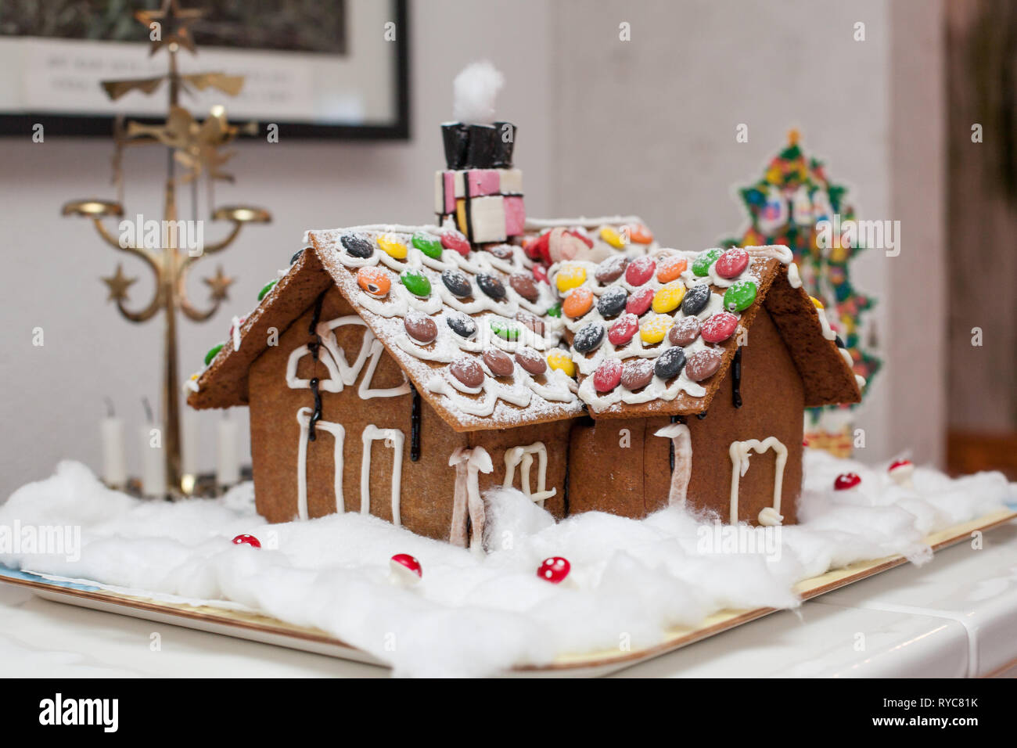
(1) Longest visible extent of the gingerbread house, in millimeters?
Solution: 307 millimetres
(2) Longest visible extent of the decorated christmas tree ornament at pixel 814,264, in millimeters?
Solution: 213 millimetres
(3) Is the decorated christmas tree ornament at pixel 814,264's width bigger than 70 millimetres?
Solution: Yep
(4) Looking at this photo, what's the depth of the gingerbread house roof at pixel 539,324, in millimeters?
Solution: 834 millimetres
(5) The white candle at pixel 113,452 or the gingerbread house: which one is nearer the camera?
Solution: The gingerbread house
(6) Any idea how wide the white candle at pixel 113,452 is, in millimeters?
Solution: 13 millimetres
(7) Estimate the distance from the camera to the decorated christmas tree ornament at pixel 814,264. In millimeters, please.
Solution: 1118 millimetres
